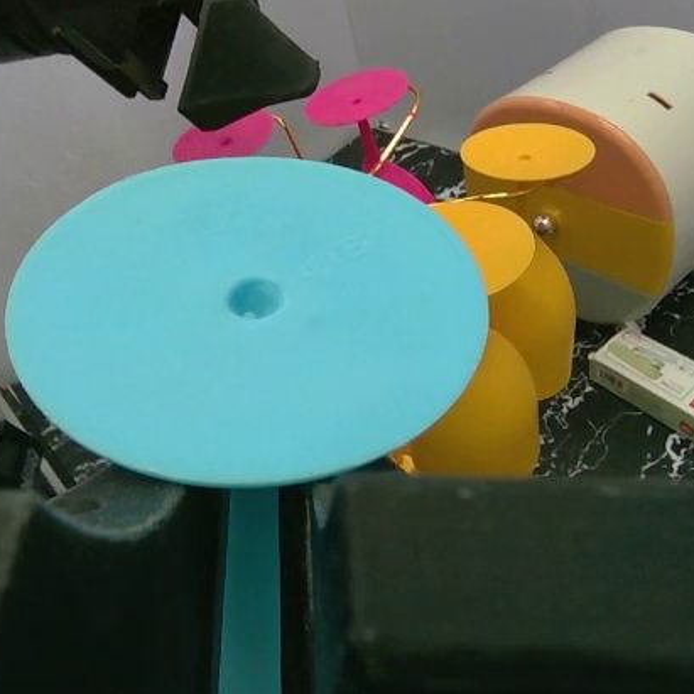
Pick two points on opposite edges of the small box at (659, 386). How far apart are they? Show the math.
Physical size ≈ 6.1 cm
Edges: (645, 411), (680, 353)
Size in pixels = √((680 − 645)² + (411 − 353)²) = 68 px
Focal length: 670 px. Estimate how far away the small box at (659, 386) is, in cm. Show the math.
Depth = focal length × physical size ÷ size in pixels = 670 × 6.1 ÷ 68 = 60.1 cm
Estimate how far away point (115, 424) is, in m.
0.09
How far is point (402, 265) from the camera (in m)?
0.11
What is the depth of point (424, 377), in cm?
9.2
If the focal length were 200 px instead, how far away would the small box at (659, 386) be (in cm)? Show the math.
Depth = focal length × physical size ÷ size in pixels = 200 × 6.1 ÷ 68 = 17.9 cm
